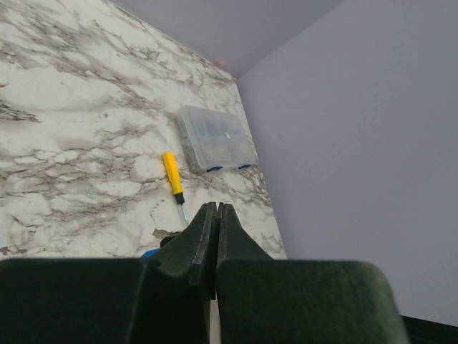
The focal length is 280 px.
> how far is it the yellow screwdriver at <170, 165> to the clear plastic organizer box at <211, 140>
4.4 in
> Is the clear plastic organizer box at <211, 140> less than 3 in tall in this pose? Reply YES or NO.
YES
